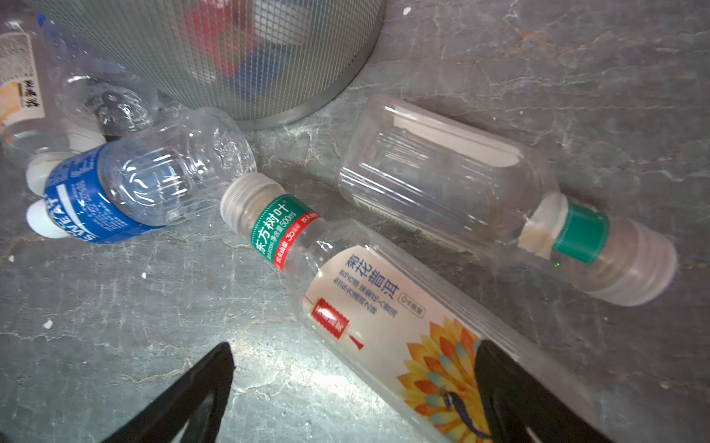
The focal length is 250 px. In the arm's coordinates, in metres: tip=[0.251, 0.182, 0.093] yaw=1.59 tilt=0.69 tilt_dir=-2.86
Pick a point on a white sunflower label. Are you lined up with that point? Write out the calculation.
White sunflower label: pixel (408, 340)
Spot straight below the gripper: (356, 342)
Gap right in the image ≈ 0.023 m
Gap up in the image ≈ 0.003 m
Image right, in the arm's axes = (cos(yaw), sin(yaw)) = (cos(1.59), sin(1.59)) = (-0.019, 1.000)
Image up, in the arm's axes = (-sin(yaw), cos(yaw)) = (-1.000, -0.019)
Move = gap right × image right + gap up × image up = 0.023 × (-0.019, 1.000) + 0.003 × (-1.000, -0.019) = (-0.003, 0.023) m
New position = tip + move = (0.251, 0.182) + (-0.003, 0.023) = (0.248, 0.205) m
Length of the move = √((-0.003)² + 0.023²) = 0.023 m
Lined up (within 0.02 m)? 0.023 ≥ 0.02, so no
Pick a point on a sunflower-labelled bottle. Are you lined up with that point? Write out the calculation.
Sunflower-labelled bottle: pixel (455, 370)
Spot straight below the gripper: (356, 342)
Gap right in the image ≈ 0.041 m
Gap up in the image ≈ -0.008 m
Image right, in the arm's axes = (cos(yaw), sin(yaw)) = (cos(1.59), sin(1.59)) = (-0.019, 1.000)
Image up, in the arm's axes = (-sin(yaw), cos(yaw)) = (-1.000, -0.019)
Move = gap right × image right + gap up × image up = 0.041 × (-0.019, 1.000) + (-0.008) × (-1.000, -0.019) = (0.007, 0.041) m
New position = tip + move = (0.251, 0.182) + (0.007, 0.041) = (0.258, 0.223) m
Length of the move = √(0.007² + 0.041²) = 0.042 m
Lined up (within 0.02 m)? 0.042 ≥ 0.02, so no
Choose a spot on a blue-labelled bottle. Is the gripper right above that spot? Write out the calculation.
Blue-labelled bottle: pixel (156, 177)
Spot straight below the gripper: (356, 342)
Gap right in the image ≈ -0.125 m
Gap up in the image ≈ 0.083 m
Image right, in the arm's axes = (cos(yaw), sin(yaw)) = (cos(1.59), sin(1.59)) = (-0.019, 1.000)
Image up, in the arm's axes = (-sin(yaw), cos(yaw)) = (-1.000, -0.019)
Move = gap right × image right + gap up × image up = -0.125 × (-0.019, 1.000) + 0.083 × (-1.000, -0.019) = (-0.081, -0.127) m
New position = tip + move = (0.251, 0.182) + (-0.081, -0.127) = (0.170, 0.055) m
Length of the move = √((-0.081)² + (-0.127)²) = 0.151 m
Lined up (within 0.02 m)? 0.151 ≥ 0.02, so no
